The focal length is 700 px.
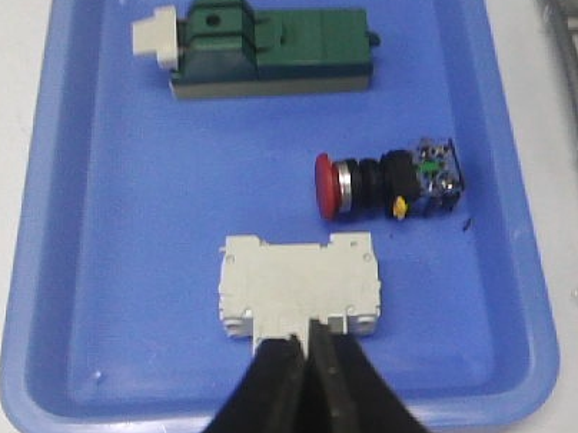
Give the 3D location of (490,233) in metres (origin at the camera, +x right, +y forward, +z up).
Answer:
(0.106, 0.369, -0.009)

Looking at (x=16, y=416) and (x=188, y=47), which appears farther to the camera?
(x=188, y=47)

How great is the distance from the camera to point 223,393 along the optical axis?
1.147 ft

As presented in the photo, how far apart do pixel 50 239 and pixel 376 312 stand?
0.567 feet

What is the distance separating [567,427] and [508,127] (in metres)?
0.16

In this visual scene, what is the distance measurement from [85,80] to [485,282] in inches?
10.26

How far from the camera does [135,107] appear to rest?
1.407 feet

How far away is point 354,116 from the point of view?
422mm

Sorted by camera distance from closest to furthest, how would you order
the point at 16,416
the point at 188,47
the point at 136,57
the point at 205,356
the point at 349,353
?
1. the point at 349,353
2. the point at 16,416
3. the point at 205,356
4. the point at 188,47
5. the point at 136,57

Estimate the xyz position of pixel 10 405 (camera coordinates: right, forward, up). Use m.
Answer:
(-0.126, 0.323, -0.086)

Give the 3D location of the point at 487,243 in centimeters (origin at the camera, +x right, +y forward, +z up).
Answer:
(10.5, 37.1, -1.4)

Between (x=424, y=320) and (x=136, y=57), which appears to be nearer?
(x=424, y=320)

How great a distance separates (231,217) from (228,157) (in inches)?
1.55

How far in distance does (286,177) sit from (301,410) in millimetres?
305

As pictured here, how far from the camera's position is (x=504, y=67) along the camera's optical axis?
0.44 meters

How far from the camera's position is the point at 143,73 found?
0.44m

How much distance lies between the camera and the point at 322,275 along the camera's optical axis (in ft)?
1.11

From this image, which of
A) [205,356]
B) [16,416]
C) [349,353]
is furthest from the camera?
[205,356]

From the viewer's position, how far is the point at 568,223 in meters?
0.39

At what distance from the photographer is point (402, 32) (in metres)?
0.45

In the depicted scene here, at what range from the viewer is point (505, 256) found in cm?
35.5

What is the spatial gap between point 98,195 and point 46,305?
7.6cm

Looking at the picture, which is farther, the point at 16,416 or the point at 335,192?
the point at 335,192
